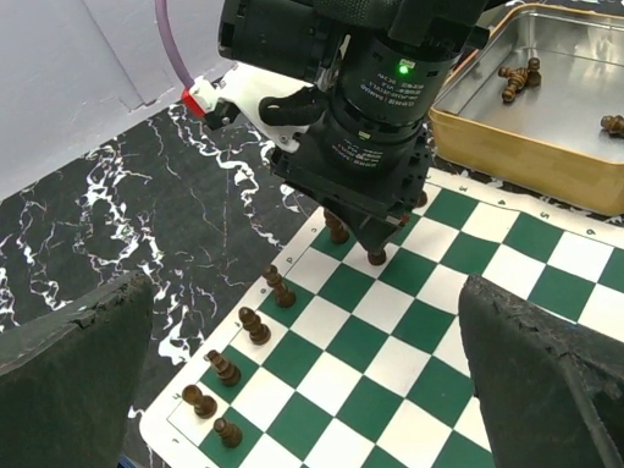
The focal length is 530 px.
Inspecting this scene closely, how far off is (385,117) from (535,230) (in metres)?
0.207

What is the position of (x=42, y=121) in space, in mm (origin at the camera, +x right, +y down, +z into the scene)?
(-336, -140, 652)

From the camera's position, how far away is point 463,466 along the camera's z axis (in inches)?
13.18

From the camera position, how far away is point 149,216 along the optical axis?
22.15 inches

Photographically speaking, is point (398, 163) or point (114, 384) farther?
point (398, 163)

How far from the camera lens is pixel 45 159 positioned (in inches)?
26.51

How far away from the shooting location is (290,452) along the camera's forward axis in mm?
368

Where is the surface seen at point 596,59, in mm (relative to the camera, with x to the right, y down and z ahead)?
(287, -176, 523)

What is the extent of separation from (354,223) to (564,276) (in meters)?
0.163

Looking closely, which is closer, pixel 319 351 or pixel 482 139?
pixel 319 351

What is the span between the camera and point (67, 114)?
66.1 cm

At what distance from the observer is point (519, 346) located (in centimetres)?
10.7

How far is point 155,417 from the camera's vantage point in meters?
0.413

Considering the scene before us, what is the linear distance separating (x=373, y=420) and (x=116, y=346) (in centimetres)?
28.0

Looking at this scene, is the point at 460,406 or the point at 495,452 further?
the point at 460,406

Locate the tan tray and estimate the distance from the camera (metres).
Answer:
(587, 185), 0.406 metres

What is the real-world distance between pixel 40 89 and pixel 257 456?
1.668 ft

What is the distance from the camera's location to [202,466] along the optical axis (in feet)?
1.245
